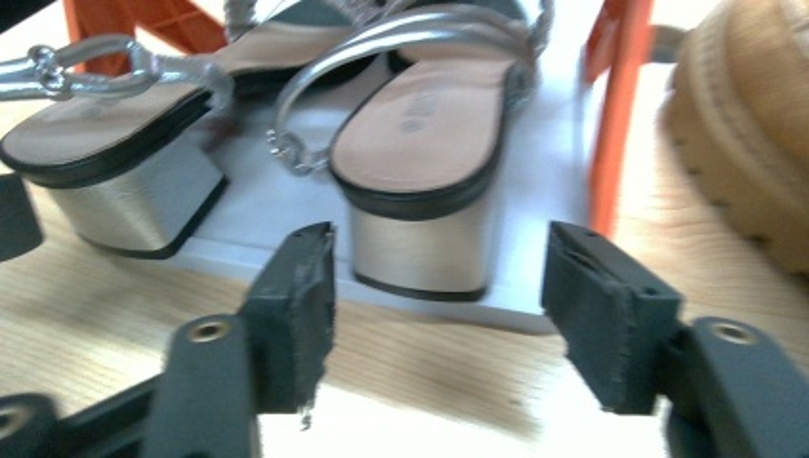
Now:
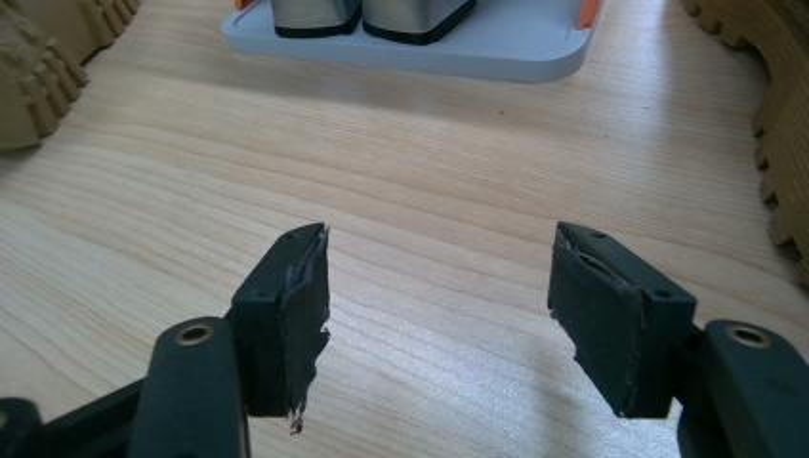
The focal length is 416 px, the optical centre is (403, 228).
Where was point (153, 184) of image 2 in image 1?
out of view
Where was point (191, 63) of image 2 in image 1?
[25, 278]
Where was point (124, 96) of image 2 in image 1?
out of view
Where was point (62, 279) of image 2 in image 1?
out of view
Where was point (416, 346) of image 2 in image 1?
out of view
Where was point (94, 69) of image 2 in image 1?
out of view
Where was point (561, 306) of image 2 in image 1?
on the gripper
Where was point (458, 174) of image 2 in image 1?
out of view
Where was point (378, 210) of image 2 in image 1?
out of view
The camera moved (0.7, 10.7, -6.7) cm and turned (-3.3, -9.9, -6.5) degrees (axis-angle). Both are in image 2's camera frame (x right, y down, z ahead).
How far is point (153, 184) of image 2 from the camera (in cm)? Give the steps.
Same point in image 1: out of view, so can't triangulate
Estimated depth ≈ 21.3 cm
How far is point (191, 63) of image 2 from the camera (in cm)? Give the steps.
Same point in image 1: (25, 278)
Lens distortion: small
Without the rotation = (25, 278) rotated by (3.3, 9.9, 6.5) degrees = (139, 215)
Parallax in y = 215 - 63 = 152 px
Pixels from centre = 215 - 228 = -13 px
Depth = (focal length × move down - pixels from centre × move ahead) / parallax = (416 × 10.7 - (-13) × (-6.7)) / 152 = (4451.2 - 87.1) / 152 = 4364.1 / 152 = 28.7 cm
